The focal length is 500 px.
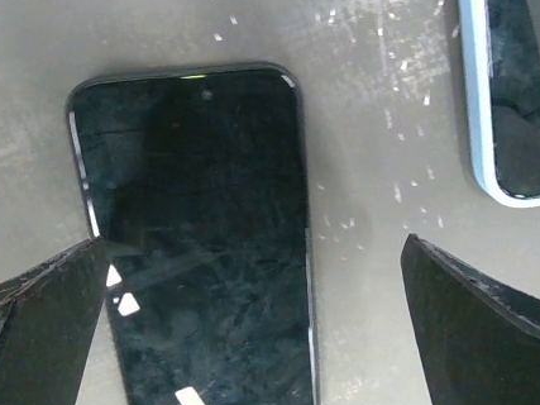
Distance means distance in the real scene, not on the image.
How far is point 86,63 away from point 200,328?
0.09m

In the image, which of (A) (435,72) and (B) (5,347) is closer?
(B) (5,347)

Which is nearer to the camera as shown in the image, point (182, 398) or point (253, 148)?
point (253, 148)

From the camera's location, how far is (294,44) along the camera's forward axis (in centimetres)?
15.1

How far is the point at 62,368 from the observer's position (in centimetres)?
11.7

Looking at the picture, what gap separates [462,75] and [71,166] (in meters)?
0.13

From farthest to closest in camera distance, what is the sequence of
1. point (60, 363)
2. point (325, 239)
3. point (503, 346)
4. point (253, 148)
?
point (325, 239) → point (253, 148) → point (60, 363) → point (503, 346)

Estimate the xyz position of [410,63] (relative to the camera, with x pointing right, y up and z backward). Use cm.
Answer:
(4.5, 4.4, -15.5)

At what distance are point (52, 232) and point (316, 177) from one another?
3.58 inches

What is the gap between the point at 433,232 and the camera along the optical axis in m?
0.18

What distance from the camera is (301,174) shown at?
157 mm

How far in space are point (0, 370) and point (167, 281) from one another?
78mm

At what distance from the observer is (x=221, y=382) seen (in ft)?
0.59

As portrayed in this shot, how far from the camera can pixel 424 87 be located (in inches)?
6.23

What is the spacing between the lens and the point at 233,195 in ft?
0.51

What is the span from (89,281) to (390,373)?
0.402 ft

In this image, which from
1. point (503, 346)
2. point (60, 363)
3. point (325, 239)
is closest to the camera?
point (503, 346)

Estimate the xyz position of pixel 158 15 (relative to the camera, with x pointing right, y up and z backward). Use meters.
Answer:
(-0.033, 0.056, -0.146)

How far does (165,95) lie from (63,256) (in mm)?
53

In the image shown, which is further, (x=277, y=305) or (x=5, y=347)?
(x=277, y=305)

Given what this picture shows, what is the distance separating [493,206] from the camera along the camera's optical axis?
17.4cm

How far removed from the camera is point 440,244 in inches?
7.00

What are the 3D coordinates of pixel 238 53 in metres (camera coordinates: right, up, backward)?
(-0.010, 0.046, -0.151)
